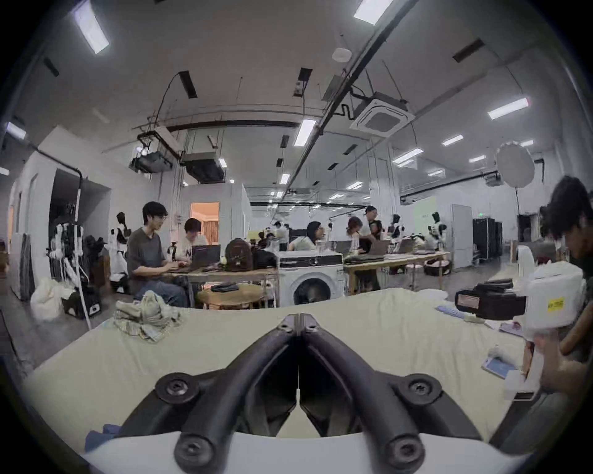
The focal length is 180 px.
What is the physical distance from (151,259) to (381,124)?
13.977 feet

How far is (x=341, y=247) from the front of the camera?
6.666 feet

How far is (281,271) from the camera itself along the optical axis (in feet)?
4.772

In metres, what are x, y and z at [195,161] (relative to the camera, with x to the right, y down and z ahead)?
(-3.023, -2.267, 4.365)

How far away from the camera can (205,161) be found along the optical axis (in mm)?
4508

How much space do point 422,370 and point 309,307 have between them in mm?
752

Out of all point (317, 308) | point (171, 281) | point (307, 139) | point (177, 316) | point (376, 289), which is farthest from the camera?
point (307, 139)

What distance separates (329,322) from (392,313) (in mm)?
362

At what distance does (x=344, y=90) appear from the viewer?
238.6 centimetres

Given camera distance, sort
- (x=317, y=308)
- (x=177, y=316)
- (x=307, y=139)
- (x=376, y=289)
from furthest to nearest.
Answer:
(x=307, y=139) → (x=376, y=289) → (x=317, y=308) → (x=177, y=316)

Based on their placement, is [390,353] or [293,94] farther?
[293,94]

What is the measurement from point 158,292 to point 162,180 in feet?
18.207

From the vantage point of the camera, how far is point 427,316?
698 mm

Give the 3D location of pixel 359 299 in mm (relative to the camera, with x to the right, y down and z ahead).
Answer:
(426, 421, 1109)

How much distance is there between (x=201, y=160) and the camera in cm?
439.2

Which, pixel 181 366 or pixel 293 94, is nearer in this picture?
pixel 181 366

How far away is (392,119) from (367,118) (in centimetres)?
50.8

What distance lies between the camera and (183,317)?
78.2 cm

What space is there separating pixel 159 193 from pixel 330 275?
6.184 m

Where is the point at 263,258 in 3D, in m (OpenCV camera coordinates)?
(-0.297, 0.184, 1.561)

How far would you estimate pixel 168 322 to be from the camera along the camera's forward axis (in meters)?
0.620

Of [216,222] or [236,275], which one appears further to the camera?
[216,222]

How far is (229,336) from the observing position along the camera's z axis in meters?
0.661
